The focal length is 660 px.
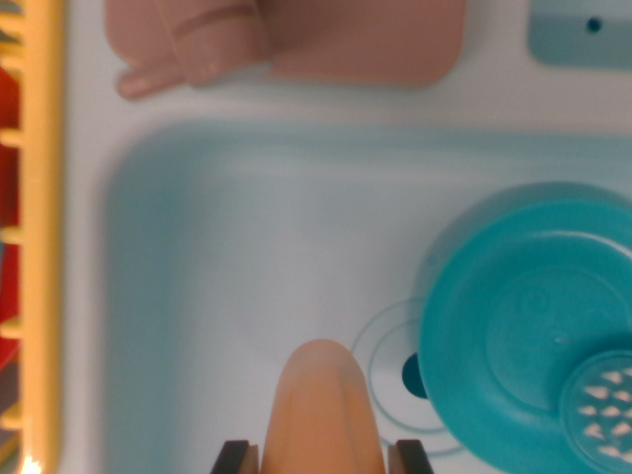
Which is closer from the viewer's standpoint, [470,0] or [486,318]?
[470,0]

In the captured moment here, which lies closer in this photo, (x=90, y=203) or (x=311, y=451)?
(x=311, y=451)

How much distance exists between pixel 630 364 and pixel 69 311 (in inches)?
6.80

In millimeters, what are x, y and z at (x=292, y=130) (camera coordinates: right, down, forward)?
(-7, -31, 192)

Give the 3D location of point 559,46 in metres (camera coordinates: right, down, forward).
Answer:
(0.077, -0.060, 0.211)

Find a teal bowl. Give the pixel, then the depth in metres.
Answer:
[539, 324], 0.232 metres

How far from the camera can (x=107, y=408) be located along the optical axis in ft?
0.628

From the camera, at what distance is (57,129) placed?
0.565ft

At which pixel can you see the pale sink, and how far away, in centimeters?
[234, 275], 24.0 centimeters

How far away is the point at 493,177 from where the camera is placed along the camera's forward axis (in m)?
0.234

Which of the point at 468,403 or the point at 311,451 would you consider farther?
the point at 468,403

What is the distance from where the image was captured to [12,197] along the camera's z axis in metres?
0.188

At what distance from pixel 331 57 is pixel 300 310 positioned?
0.109 m

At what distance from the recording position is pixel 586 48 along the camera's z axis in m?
0.211

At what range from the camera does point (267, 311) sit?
9.51 inches

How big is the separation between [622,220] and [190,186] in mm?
147

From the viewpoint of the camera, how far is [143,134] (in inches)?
7.00

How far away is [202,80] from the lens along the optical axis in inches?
5.02

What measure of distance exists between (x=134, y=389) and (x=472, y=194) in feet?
0.429

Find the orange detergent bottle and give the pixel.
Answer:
[323, 422]
